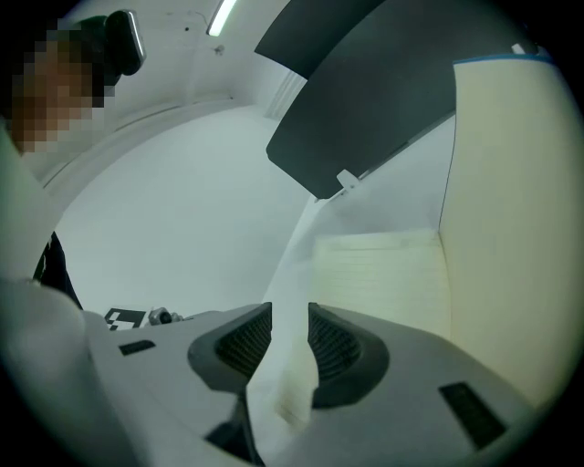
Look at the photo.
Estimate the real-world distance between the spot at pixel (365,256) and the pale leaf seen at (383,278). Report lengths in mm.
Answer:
52 mm.
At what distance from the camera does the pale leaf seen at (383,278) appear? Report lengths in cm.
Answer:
14.5 cm.
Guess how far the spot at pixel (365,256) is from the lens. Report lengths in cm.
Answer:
19.3 cm.
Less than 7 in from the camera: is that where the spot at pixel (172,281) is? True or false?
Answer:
False.
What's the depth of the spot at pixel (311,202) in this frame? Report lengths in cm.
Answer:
65.1 cm.
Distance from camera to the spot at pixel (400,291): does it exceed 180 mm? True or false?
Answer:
False.
